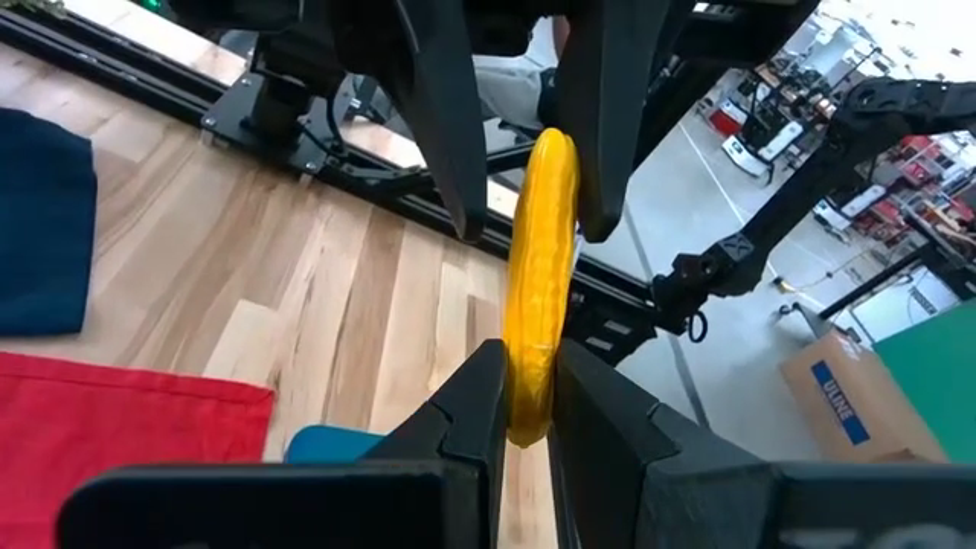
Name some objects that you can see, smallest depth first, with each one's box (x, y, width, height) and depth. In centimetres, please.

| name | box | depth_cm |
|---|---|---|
| red cloth | [0, 352, 273, 197] | 30.1 |
| teal blue object | [285, 425, 98, 40] | 30.8 |
| dark blue cloth | [0, 108, 96, 228] | 40.0 |
| cardboard box | [781, 331, 166, 133] | 257.9 |

